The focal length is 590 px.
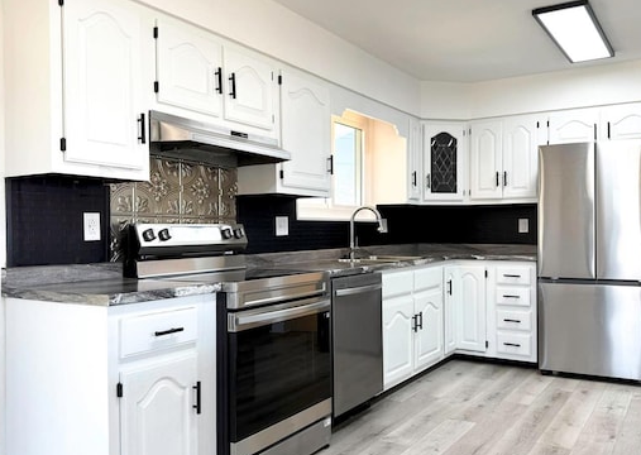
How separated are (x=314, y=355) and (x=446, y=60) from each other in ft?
8.25

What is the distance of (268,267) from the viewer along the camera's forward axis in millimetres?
3508

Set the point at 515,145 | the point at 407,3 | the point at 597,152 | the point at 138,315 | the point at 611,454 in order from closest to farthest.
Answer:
the point at 138,315
the point at 611,454
the point at 407,3
the point at 597,152
the point at 515,145

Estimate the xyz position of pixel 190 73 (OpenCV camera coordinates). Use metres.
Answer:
(-0.59, -0.69, 2.69)

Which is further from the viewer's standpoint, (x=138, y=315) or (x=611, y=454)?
(x=611, y=454)

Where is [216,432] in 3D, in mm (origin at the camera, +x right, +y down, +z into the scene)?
(-405, 806, 2313)

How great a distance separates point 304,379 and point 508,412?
1.39 metres

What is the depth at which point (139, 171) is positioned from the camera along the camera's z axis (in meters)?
2.47

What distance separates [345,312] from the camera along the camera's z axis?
3.08 metres

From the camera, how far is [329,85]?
144 inches

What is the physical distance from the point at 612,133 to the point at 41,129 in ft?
12.6

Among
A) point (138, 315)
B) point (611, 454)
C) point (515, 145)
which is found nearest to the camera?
point (138, 315)

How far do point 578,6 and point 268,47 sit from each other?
171 centimetres

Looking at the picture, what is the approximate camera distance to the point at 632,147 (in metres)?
3.87

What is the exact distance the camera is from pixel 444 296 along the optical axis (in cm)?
441

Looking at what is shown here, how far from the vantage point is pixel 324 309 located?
2846 millimetres

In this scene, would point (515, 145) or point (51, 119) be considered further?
point (515, 145)

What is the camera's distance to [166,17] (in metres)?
2.60

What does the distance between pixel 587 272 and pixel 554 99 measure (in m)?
1.41

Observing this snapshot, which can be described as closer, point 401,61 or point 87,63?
point 87,63

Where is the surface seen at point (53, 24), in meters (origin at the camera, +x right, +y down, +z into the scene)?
(-0.95, -0.73, 2.16)

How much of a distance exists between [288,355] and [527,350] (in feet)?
8.11

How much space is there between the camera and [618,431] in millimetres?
2989
